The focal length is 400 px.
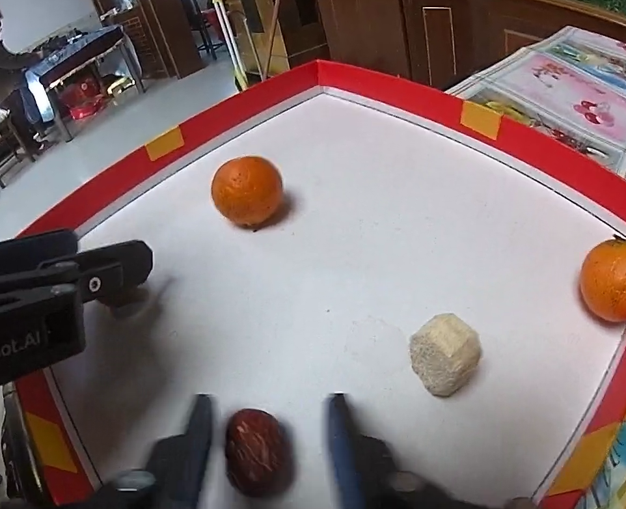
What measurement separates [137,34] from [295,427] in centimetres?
410.7

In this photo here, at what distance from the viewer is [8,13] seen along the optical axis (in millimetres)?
2910

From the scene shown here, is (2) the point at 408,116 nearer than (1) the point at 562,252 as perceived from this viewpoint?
No

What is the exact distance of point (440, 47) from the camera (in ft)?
4.234

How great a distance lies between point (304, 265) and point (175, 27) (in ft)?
12.409

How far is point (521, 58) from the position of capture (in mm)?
344

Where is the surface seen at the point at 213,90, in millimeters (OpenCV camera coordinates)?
(-717, -1272, 2813)

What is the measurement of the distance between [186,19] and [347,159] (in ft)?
12.391

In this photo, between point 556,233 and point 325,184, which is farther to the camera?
point 325,184

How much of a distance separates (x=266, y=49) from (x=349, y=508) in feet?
7.266

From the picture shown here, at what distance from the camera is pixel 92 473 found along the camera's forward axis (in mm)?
115

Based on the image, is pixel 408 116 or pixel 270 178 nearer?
pixel 270 178

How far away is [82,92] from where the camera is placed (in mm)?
3209

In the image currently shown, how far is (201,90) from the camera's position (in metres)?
2.874

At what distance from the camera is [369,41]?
1.420 meters

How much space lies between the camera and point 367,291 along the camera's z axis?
0.523ft

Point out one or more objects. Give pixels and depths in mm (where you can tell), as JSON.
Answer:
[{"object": "wrinkled red date", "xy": [257, 460], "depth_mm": 105}, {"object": "red-rimmed white tray", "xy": [402, 94], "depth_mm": 246}, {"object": "large orange", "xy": [246, 189], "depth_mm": 175}, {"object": "beige chunk", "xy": [445, 355], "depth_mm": 114}, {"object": "smaller orange", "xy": [617, 280]}]

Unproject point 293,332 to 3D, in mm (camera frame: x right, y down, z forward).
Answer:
(-7, 29, 150)
